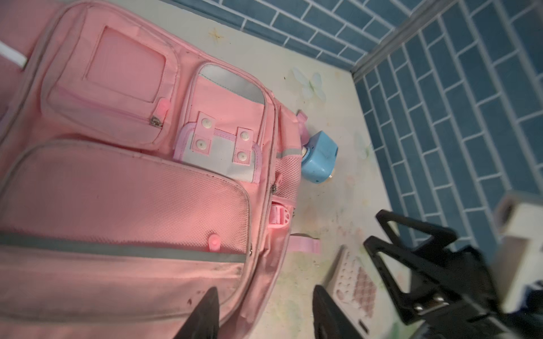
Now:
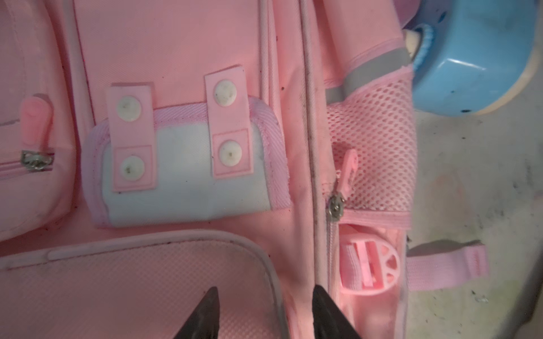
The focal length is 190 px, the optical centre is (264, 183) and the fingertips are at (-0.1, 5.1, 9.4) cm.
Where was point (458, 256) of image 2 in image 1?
[310, 242]
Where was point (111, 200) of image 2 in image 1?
[186, 152]
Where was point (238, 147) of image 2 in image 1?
[245, 155]
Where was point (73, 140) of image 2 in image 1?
[173, 122]
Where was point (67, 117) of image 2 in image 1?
[176, 112]
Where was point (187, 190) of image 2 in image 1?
[222, 160]
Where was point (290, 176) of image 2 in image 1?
[261, 173]
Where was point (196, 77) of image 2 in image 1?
[234, 125]
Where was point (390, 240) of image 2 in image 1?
[288, 209]
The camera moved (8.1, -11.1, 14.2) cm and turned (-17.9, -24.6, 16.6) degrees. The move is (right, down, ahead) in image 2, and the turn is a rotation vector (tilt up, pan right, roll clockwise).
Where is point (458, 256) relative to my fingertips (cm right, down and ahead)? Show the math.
In image 1: (310, 242)
Lens distortion: small
Corrected for the turn = (310, 242) rotated by (17.9, 24.6, -16.6) degrees = (419, 155)
Shift in y = 155 - 256 = -101 px
Pixels from centre = 155 - 183 = -28 px
Depth = (focal length · move down - pixels from centre · move ahead) / shift = (190 · (-11.1) - (-28) · 14.2) / (-101) = (-2109 - (-397.6)) / (-101) = -1711.4 / (-101) = 16.9 cm
Right of the camera ≈ 17.4 cm
Down from the camera ≈ 6.0 cm
From the fingertips = (right, down, depth) - fingertips = (17.4, 6.0, 16.9) - (-0.1, 5.1, 9.4) = (17.5, 0.9, 7.5) cm
Between the fingers? no
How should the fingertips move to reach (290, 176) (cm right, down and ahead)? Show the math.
In image 1: (261, 173)
Lens distortion: small
Corrected for the turn = (261, 173) rotated by (17.9, 24.6, -16.6) degrees = (337, 95)
Shift in y = 95 - 176 = -81 px
Pixels from centre = 95 - 183 = -88 px
Depth = (focal length · move down - pixels from centre · move ahead) / shift = (190 · (-11.1) - (-88) · 14.2) / (-81) = (-2109 - (-1249.6)) / (-81) = -859.4 / (-81) = 10.6 cm
Right of the camera = (x - centre x) · depth / focal length = (290 - 264) · 10.6 / 190 = 1.5 cm
Down from the camera = (y - centre y) · depth / focal length = (176 - 183) · 10.6 / 190 = -0.4 cm
From the fingertips = (right, down, depth) - fingertips = (1.5, -0.4, 10.6) - (-0.1, 5.1, 9.4) = (1.6, -5.5, 1.2) cm
Between the fingers? no
